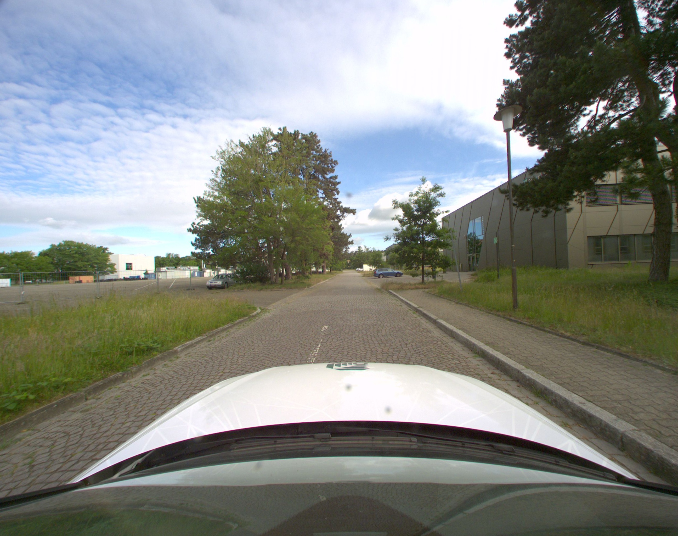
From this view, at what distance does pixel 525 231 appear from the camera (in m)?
25.1

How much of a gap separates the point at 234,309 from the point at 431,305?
721cm

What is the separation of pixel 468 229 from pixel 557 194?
3000 cm

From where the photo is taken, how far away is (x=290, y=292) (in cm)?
1818

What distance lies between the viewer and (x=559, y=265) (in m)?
21.2

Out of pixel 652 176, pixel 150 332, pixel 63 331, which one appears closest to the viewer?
pixel 63 331

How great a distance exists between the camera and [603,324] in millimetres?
4769

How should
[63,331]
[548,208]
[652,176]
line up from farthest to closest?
[548,208] > [652,176] > [63,331]

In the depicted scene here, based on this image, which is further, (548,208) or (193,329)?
(548,208)

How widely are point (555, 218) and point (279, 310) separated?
78.4 ft

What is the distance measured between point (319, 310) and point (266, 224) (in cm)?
1456

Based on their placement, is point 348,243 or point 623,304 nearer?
point 623,304

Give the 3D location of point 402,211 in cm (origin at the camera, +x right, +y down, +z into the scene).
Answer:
(435, -402, 1874)

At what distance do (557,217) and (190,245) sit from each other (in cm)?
3628

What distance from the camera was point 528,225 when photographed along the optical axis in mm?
24718

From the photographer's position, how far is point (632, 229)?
65.4ft

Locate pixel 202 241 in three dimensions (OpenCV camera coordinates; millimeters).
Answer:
(-15072, -2669, 27074)

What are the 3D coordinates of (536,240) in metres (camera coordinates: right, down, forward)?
(17.99, -2.38, 23.67)

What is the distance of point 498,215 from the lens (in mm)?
29402

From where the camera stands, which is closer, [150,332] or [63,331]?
[63,331]

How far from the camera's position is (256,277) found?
24.0 meters

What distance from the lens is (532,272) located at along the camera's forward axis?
19.1 meters

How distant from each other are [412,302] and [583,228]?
19488 millimetres
